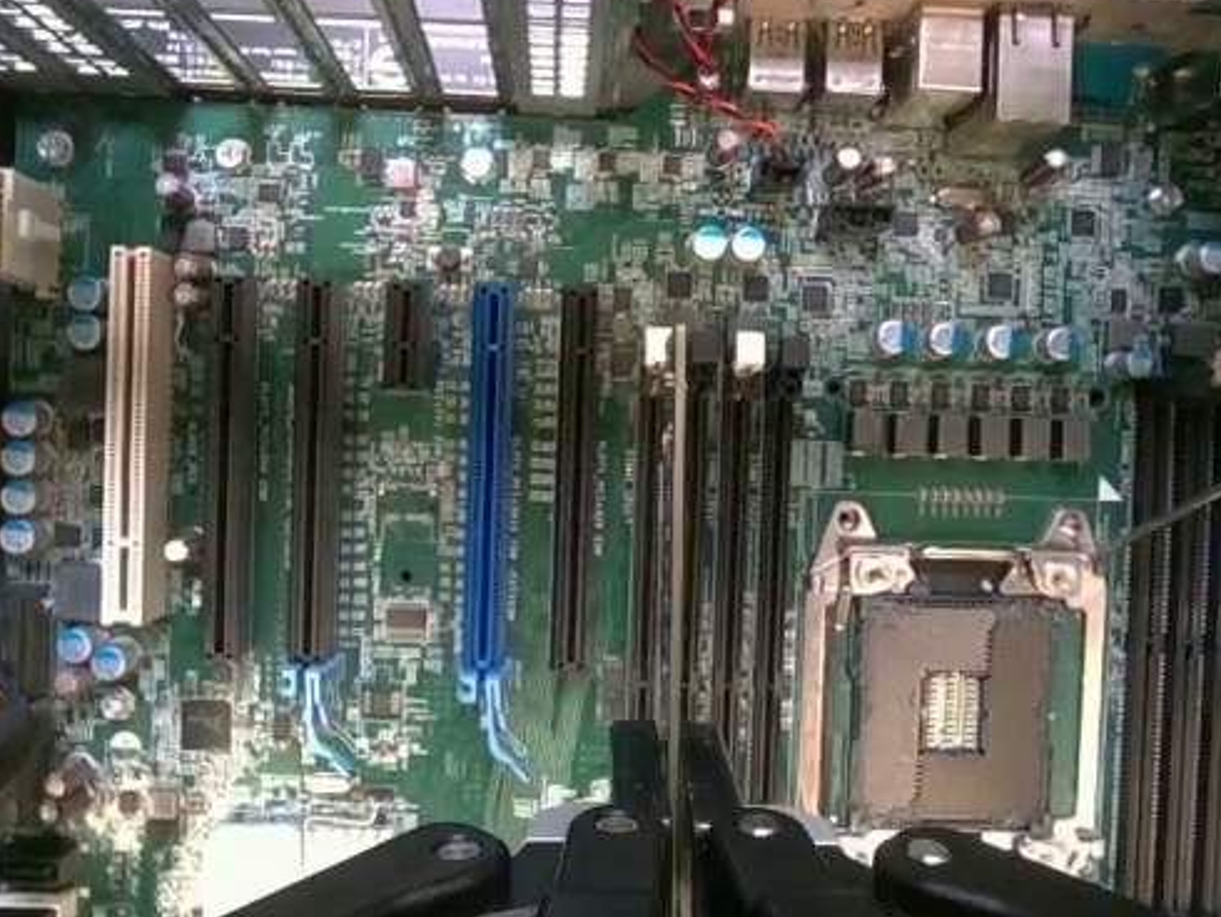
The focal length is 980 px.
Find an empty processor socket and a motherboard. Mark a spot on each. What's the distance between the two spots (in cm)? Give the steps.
Empty processor socket: at (958, 691), depth ≈ 24.2 cm
Motherboard: at (541, 215), depth ≈ 23.8 cm
Gap in the image plane ≈ 15.6 cm
Depth gap = 24.2 - 23.8 = 0.4 cm
Total distance = √(gap in the image plane² + depth gap²) = √(15.6² + 0.4²) = 15.6 cm
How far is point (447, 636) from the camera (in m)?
0.239
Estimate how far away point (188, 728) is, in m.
0.236
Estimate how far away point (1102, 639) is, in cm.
24.4
